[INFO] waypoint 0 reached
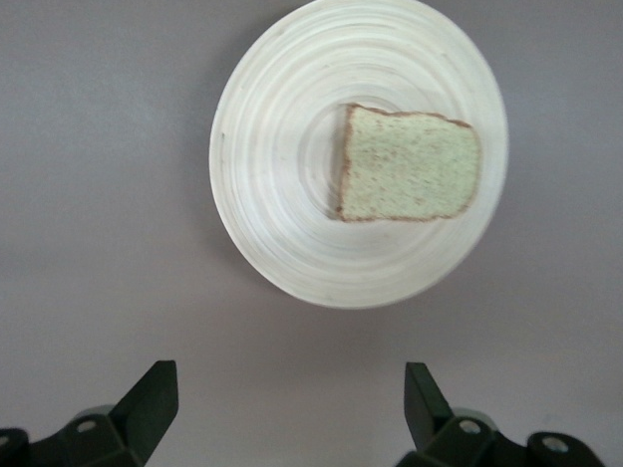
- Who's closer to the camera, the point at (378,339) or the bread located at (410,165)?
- the bread located at (410,165)
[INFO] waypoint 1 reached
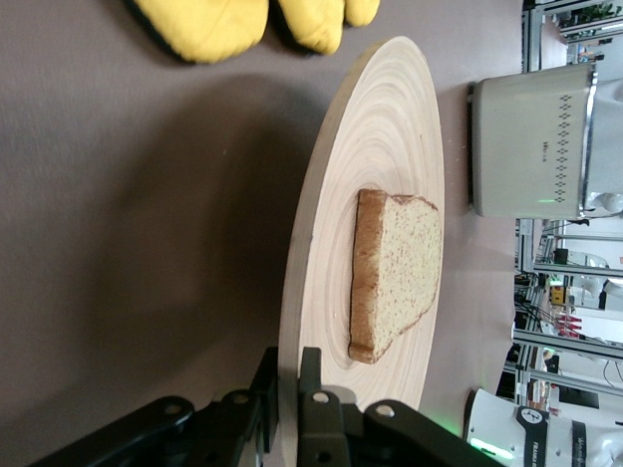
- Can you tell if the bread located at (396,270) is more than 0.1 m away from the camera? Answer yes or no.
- yes
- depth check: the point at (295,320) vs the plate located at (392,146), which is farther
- the plate located at (392,146)
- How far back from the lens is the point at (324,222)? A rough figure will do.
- 0.20 m
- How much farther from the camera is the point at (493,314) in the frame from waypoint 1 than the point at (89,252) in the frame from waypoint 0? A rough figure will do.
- 0.64 m
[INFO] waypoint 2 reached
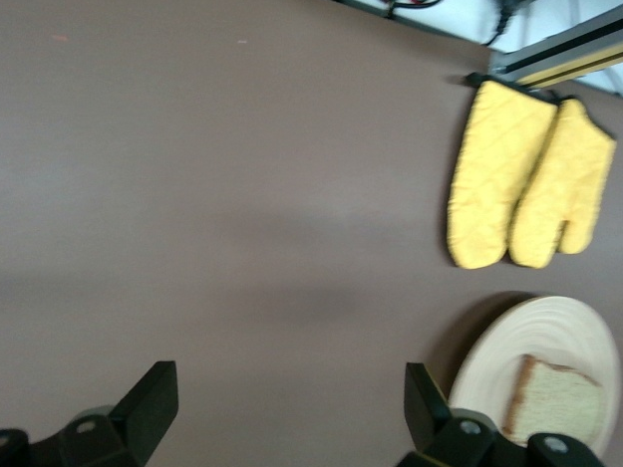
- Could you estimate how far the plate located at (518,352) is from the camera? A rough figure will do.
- 0.52 m
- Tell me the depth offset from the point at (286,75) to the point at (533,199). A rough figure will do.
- 0.09 m
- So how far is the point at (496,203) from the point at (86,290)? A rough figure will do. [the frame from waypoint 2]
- 0.46 m
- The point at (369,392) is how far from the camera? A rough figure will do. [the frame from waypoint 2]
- 0.46 m
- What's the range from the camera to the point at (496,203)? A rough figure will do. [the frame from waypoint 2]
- 0.48 m
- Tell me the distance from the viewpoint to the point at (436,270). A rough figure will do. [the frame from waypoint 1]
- 0.35 m
